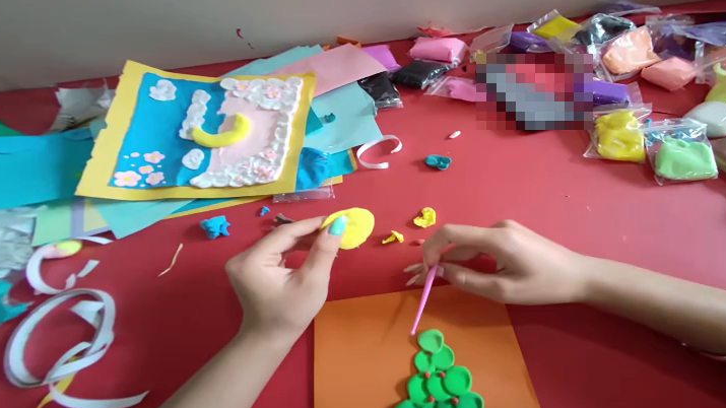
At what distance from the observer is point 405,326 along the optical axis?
250 mm

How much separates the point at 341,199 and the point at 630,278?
252 millimetres

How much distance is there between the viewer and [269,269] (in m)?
0.23

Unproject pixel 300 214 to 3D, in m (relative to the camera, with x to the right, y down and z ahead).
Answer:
(-0.058, 0.013, 0.339)

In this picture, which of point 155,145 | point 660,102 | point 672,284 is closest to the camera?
point 672,284

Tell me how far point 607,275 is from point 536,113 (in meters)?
0.25

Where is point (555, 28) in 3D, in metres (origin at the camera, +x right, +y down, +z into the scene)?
(0.254, -0.310, 0.375)

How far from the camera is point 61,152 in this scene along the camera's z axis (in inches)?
17.98

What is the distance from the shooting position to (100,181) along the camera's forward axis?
38.9cm

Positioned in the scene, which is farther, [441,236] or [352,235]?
[352,235]

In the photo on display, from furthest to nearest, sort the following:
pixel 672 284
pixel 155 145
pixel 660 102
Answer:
1. pixel 155 145
2. pixel 660 102
3. pixel 672 284

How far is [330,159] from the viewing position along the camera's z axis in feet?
1.17

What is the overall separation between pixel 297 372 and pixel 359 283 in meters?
0.09

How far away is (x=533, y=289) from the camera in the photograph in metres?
0.18

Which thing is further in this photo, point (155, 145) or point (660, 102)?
point (155, 145)

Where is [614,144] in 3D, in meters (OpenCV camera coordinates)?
(0.242, -0.076, 0.268)

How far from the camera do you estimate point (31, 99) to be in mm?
611

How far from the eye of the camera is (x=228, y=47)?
492mm

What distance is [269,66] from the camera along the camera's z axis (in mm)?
467

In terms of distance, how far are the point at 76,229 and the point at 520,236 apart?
431 millimetres

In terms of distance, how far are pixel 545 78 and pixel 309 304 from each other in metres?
0.37

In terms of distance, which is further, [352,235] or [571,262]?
[352,235]

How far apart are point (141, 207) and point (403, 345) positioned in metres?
0.33
